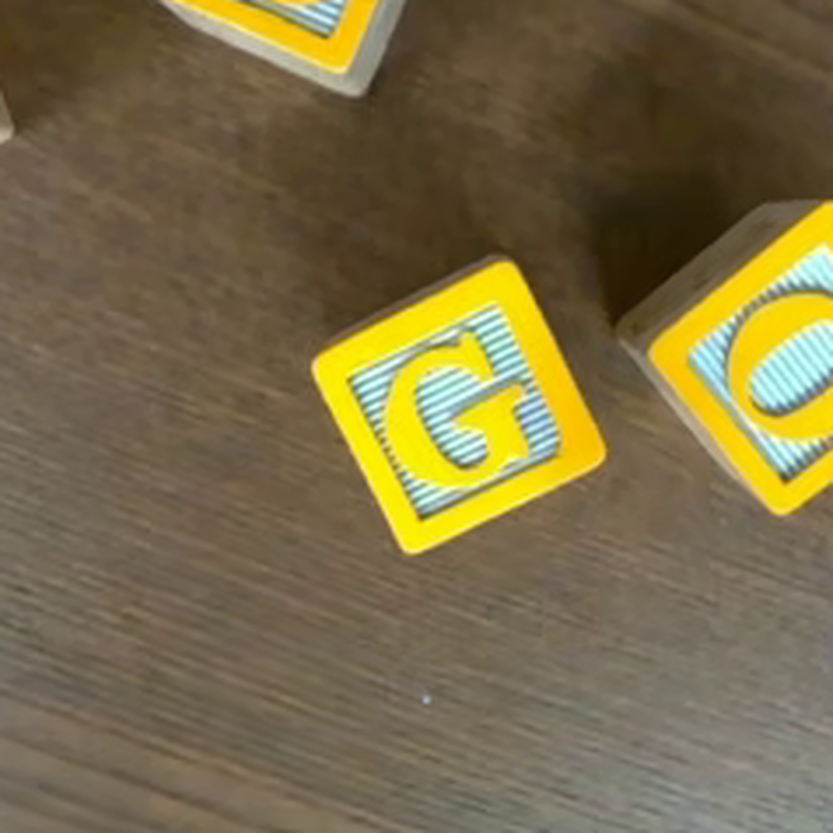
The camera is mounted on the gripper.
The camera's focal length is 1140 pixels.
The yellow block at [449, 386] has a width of 0.030 meters.
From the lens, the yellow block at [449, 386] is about 0.151 meters away.
